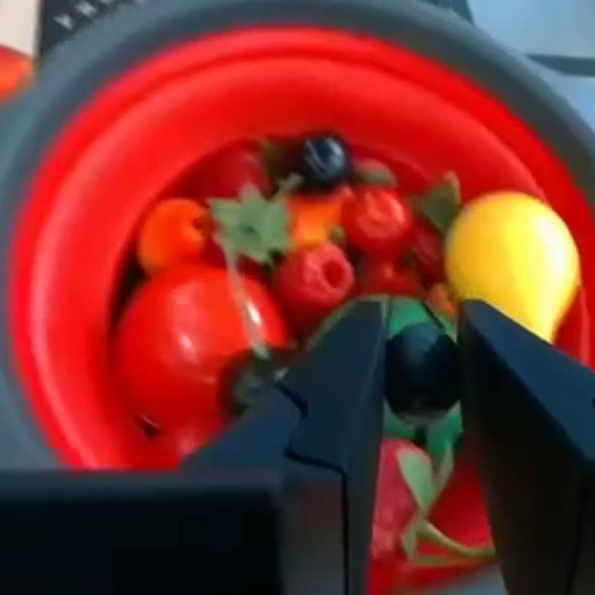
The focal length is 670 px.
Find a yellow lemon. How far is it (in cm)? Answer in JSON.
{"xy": [510, 247], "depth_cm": 20.7}
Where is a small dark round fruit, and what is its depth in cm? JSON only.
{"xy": [424, 382], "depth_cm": 10.0}
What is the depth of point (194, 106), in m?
0.23
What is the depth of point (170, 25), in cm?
20.8
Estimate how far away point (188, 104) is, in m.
0.23
